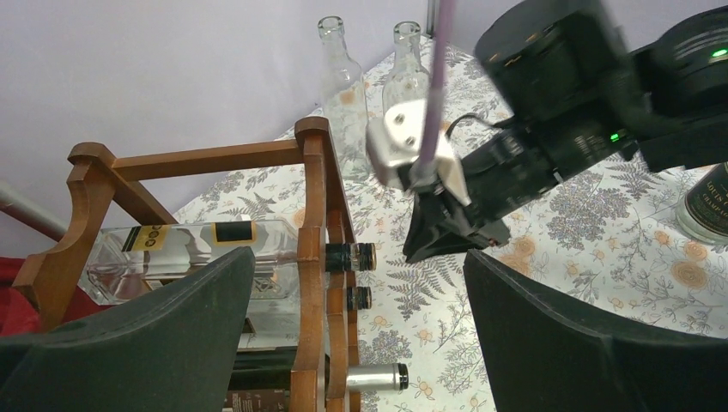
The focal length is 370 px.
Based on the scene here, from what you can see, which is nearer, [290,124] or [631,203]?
[631,203]

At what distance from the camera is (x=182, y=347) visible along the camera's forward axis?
0.089 m

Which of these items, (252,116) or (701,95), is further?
(252,116)

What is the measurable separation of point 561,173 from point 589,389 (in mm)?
220

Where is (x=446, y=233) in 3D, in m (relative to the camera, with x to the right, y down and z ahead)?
(0.068, 0.020, 0.308)

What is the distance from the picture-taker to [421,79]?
440 millimetres

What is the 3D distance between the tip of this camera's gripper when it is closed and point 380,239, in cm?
40.3

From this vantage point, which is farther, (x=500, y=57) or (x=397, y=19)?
(x=397, y=19)

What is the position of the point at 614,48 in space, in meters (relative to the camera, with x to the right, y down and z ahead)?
(0.139, -0.090, 0.203)

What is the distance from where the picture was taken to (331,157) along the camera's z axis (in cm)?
33.4

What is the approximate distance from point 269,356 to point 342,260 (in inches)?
5.62

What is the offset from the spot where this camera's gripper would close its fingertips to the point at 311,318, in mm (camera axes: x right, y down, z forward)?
(-33, 52, 90)

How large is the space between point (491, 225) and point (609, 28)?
14.4 centimetres

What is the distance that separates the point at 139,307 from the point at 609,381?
9.8 cm

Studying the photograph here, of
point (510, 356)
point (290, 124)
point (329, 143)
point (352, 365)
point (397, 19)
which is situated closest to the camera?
point (510, 356)

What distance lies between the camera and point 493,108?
685 millimetres

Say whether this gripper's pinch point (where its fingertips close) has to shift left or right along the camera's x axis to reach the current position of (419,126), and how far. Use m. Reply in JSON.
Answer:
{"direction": "right", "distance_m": 0.035}

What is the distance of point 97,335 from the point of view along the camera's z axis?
65mm

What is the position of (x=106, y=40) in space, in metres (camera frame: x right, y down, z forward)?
(-0.304, -0.199, 0.428)

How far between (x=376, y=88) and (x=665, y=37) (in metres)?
0.564

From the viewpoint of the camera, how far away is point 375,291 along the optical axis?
50.6 cm

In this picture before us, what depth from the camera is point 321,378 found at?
222 millimetres

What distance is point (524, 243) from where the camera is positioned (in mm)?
524

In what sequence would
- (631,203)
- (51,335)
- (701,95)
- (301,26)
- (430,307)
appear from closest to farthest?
(51,335) → (701,95) → (430,307) → (631,203) → (301,26)

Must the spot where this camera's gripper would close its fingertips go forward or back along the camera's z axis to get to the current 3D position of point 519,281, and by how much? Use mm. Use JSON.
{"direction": "back", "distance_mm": 44}

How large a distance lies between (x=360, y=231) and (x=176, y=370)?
1.567 ft

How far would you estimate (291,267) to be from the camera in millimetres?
354
